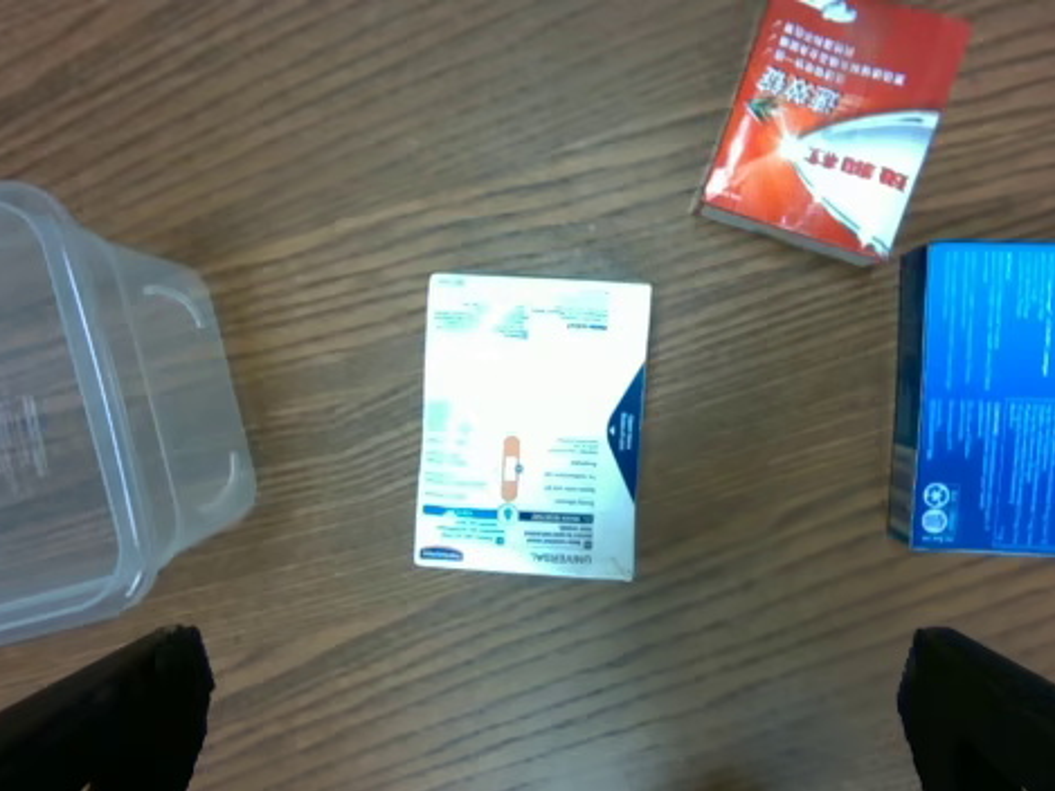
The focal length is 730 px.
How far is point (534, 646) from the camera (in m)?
0.306
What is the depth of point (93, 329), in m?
0.213
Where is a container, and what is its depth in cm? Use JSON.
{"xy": [43, 459], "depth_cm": 32.0}
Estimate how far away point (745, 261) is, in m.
0.291
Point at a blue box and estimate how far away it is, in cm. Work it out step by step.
Location: (1033, 317)
Edges: (1022, 552), (1038, 243)
Size in pixels = sqrt((1038 - 1022)**2 + (552 - 243)**2) = 309 px
Real size ~ 11.1 cm
Depth = focal length * real size / size in pixels = 730 * 11.1 / 309 = 26.2 cm
